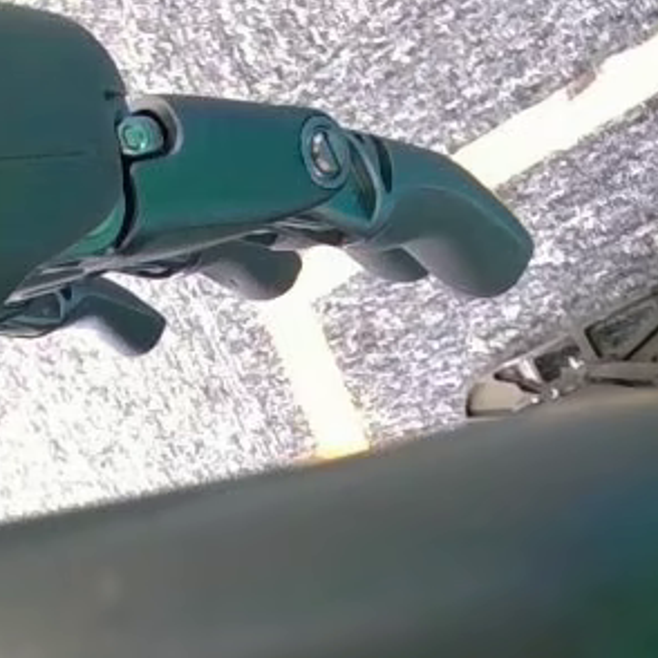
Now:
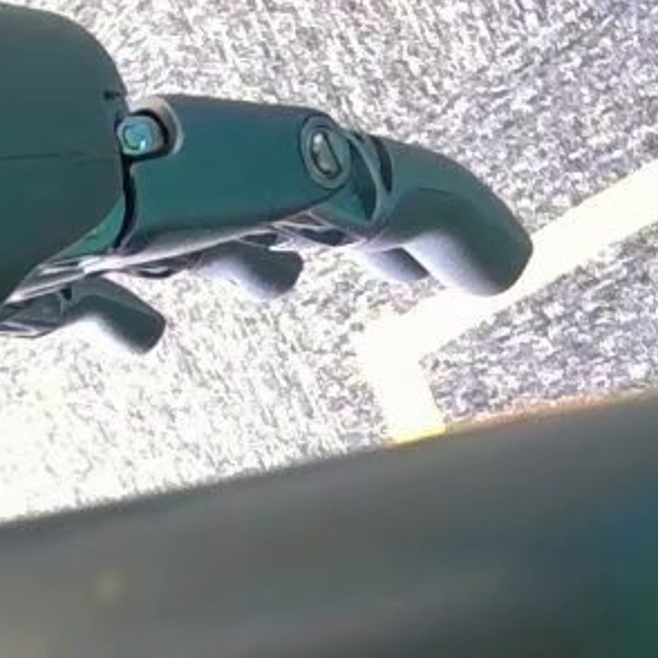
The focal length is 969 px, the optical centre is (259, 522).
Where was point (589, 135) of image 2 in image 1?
[463, 86]
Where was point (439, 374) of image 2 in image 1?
[331, 316]
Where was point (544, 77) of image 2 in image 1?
[421, 29]
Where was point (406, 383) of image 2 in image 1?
[300, 325]
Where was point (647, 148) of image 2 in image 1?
[516, 100]
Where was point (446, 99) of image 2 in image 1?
[332, 49]
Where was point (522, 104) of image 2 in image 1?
[401, 54]
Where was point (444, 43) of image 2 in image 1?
out of view
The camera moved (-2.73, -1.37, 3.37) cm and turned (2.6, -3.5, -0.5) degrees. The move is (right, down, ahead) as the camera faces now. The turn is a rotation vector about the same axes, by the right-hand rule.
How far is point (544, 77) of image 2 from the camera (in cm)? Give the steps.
Same point in image 1: (421, 29)
Lens distortion: small
With the camera's turn undone = (421, 29) rotated by (-2.6, 3.5, 0.5) degrees = (482, 79)
Disparity in x = 482 - 544 = -62 px
Pixels from centre = 482 - 259 = 223 px
Depth = (focal length × move right - pixels from centre × move ahead) / disparity = (969 × (-2.73) - 223 × 3.37) / (-62) = (-2645.37 - 751.51) / (-62) = -3396.88 / (-62) = 54.8 cm
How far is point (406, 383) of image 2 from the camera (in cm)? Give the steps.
Same point in image 1: (300, 325)
Lens distortion: small
With the camera's turn undone = (300, 325) rotated by (-2.6, 3.5, 0.5) degrees = (360, 370)
Disparity in x = 360 - 406 = -46 px
Pixels from centre = 360 - 259 = 101 px
Depth = (focal length × move right - pixels from centre × move ahead) / disparity = (969 × (-2.73) - 101 × 3.37) / (-46) = (-2645.37 - 340.37) / (-46) = -2985.74 / (-46) = 64.9 cm
